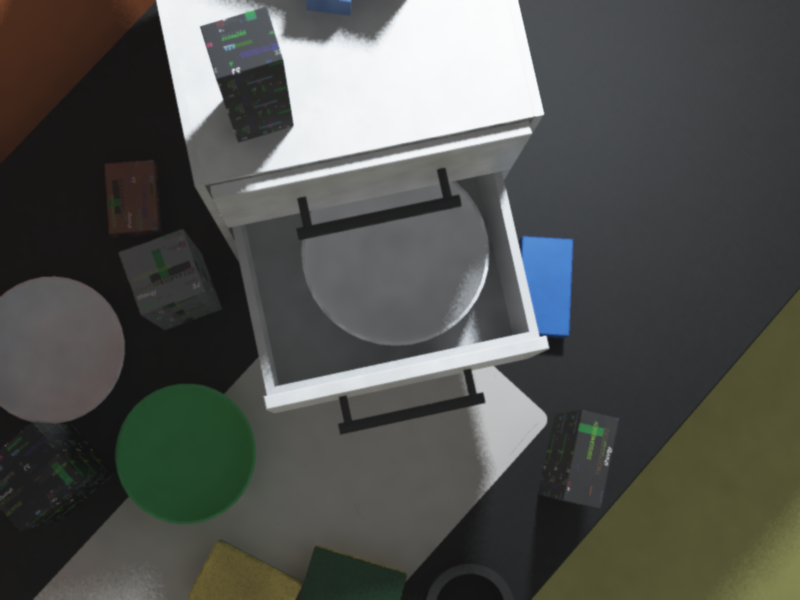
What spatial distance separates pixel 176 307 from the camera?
141.5 cm

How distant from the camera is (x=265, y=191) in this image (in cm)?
111.7

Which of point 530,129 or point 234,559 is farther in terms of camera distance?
point 234,559

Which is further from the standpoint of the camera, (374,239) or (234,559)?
(234,559)

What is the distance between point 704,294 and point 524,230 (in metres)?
0.219

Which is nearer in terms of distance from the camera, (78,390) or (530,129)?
(530,129)

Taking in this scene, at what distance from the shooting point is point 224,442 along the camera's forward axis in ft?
5.063

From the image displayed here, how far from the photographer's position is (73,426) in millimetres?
1535

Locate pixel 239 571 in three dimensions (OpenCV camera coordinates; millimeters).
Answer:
(-173, 293, 1496)

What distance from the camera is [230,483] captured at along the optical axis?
5.015 feet

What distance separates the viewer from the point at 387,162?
1112 mm

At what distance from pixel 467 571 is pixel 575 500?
0.605ft

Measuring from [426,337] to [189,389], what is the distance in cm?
32.1

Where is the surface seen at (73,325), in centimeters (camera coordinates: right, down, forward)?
(-36.5, 2.9, 155.2)

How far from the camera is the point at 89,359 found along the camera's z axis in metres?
1.549

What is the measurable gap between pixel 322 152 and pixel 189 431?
543 millimetres

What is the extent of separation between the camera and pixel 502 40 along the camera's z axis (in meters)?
1.116

